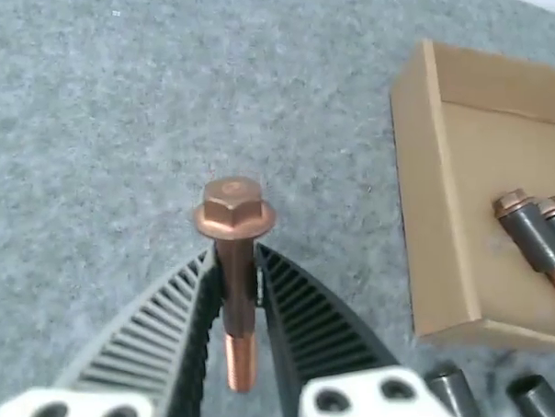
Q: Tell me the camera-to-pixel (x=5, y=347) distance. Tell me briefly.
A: Roughly 17.0 centimetres.
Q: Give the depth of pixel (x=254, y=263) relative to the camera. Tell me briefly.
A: I'd estimate 12.4 centimetres.
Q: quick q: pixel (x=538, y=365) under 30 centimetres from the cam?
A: yep
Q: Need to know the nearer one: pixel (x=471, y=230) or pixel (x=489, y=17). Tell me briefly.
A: Going with pixel (x=471, y=230).
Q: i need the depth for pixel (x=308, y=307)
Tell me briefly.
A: It's 10.4 centimetres away.
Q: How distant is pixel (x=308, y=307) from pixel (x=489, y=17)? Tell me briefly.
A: That's roughly 35.5 centimetres.
